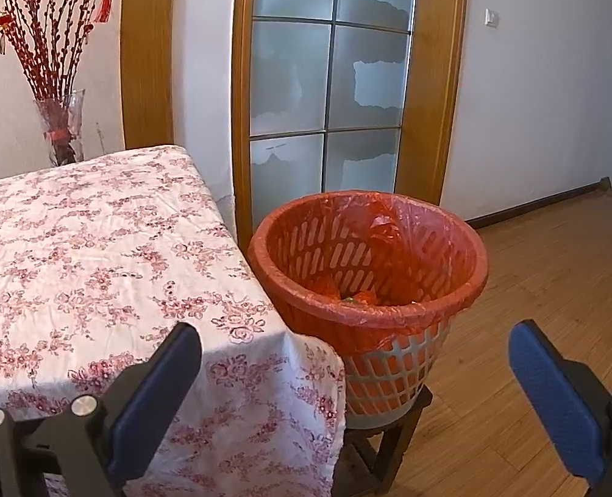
Question: How far does the point at x=540, y=23 lie from the point of view of this shot? Answer in a sentence.
Answer: It's 1.57m away.

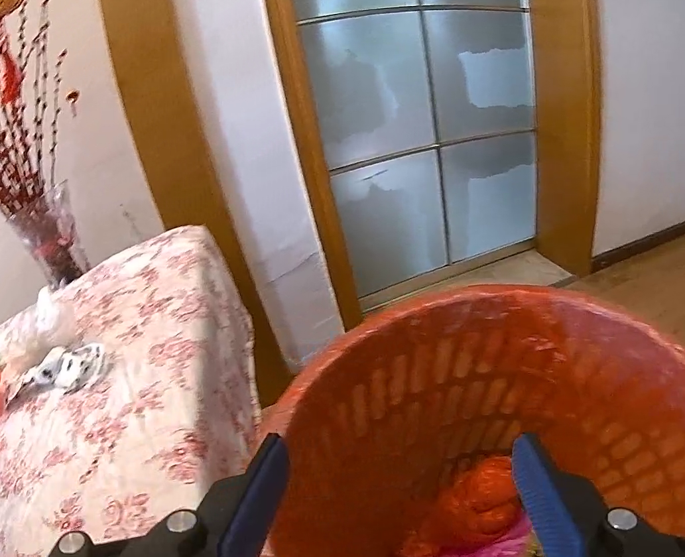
Question: How far does the point at x=683, y=86 lie from the point of view of this shot? Answer in a sentence.
Answer: It's 1.19m away.

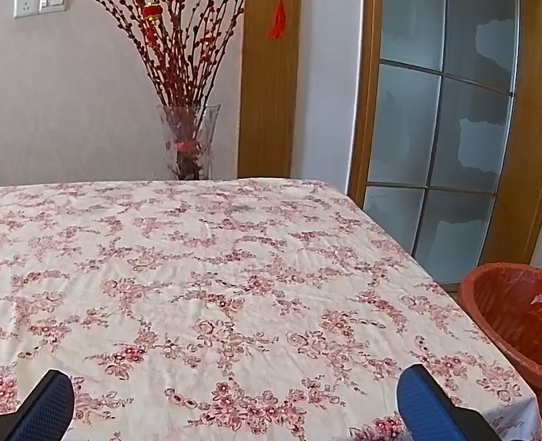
Question: How far does the point at x=7, y=281 lie from the point of view of this shot? Answer in a sentence.
Answer: It's 0.35m away.

